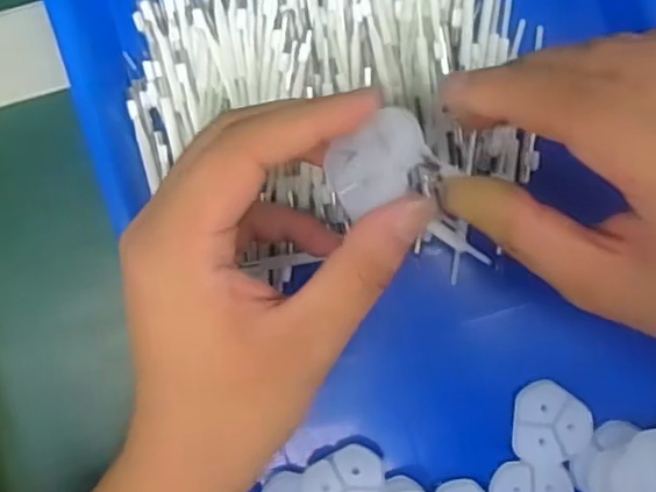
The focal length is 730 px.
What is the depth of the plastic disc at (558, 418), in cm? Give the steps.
Edge pixels: (549, 380), (549, 466)
True size ~ 3.8 cm
Size in pixels = 466 - 380 = 86 px
Depth = focal length * true size / size in pixels = 730 * 3.8 / 86 = 32.3 cm
